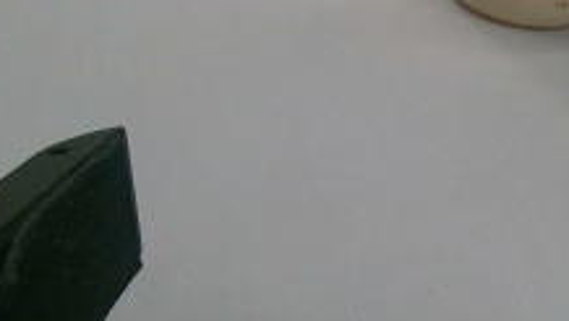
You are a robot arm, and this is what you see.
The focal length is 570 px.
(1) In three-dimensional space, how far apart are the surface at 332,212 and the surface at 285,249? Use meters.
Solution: It's about 0.026 m.
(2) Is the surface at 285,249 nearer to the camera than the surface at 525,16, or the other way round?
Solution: It looks like the surface at 285,249 is nearer.
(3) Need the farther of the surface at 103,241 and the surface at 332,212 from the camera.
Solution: The surface at 332,212 is the farther one.
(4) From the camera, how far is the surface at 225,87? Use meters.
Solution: The depth is 0.277 m.
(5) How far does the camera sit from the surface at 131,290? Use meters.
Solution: It's roughly 0.179 m from the lens.
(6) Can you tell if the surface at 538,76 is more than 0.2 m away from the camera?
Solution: Yes
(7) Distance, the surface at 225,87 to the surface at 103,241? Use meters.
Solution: I get 0.197 m.
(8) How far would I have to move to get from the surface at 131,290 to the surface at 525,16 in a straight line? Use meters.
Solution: Approximately 0.298 m.
